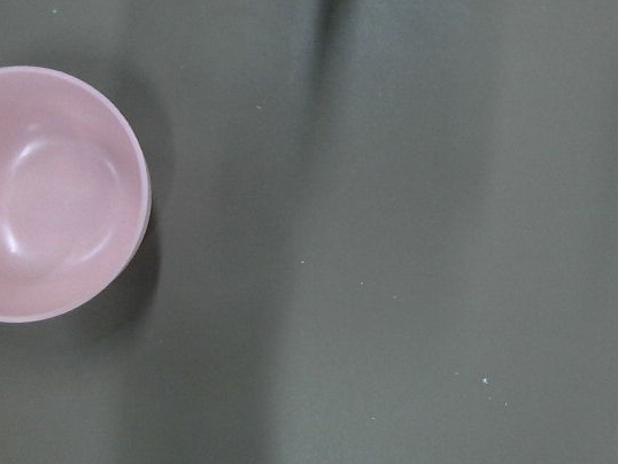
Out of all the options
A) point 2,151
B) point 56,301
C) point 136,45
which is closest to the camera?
point 56,301

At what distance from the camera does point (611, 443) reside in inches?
12.60

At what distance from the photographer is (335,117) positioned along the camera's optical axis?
1.081ft

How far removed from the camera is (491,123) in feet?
1.077

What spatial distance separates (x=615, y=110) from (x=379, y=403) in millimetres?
234

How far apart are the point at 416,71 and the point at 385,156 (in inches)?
2.24

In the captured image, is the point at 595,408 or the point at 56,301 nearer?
the point at 56,301

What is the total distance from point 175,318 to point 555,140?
0.259m

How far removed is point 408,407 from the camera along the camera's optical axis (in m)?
0.322

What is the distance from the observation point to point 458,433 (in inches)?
12.65

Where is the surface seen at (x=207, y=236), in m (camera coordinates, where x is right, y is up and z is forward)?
(-0.062, -0.002, 0.328)

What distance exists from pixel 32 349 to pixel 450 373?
25.5cm

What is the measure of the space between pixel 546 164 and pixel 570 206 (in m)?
0.030

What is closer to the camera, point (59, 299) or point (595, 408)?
point (59, 299)

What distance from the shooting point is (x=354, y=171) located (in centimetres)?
32.8

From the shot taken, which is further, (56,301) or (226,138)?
(226,138)

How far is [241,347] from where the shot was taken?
12.76 inches

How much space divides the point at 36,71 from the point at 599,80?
12.83 inches

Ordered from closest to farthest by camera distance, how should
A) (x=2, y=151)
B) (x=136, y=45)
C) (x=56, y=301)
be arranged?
(x=56, y=301)
(x=2, y=151)
(x=136, y=45)

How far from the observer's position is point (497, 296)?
0.324 metres

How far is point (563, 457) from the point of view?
0.320 m

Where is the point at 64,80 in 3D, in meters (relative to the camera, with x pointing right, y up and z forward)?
(-0.126, 0.078, 0.278)

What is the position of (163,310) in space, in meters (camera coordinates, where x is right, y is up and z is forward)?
(-0.088, -0.048, 0.326)
